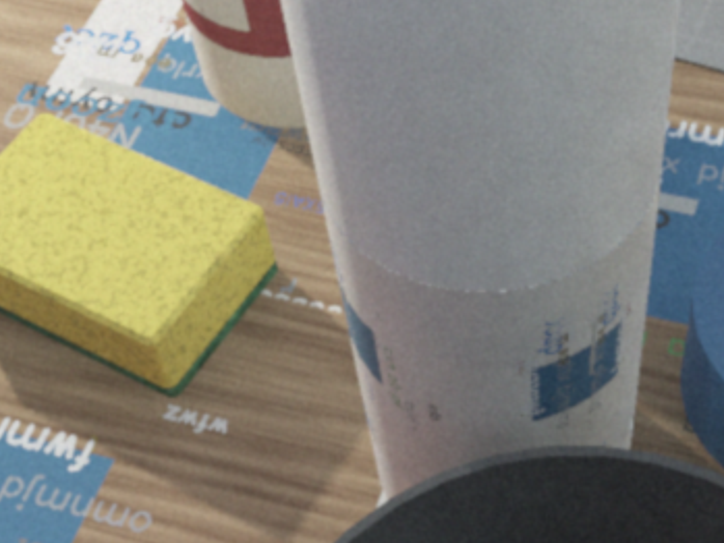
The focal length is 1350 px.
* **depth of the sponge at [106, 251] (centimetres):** 49.1
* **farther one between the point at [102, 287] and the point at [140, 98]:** point at [140, 98]
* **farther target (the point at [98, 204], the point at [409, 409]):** point at [98, 204]
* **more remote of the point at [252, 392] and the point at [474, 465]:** point at [252, 392]
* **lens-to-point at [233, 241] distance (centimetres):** 48.9
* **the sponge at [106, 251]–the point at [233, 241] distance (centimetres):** 4.5
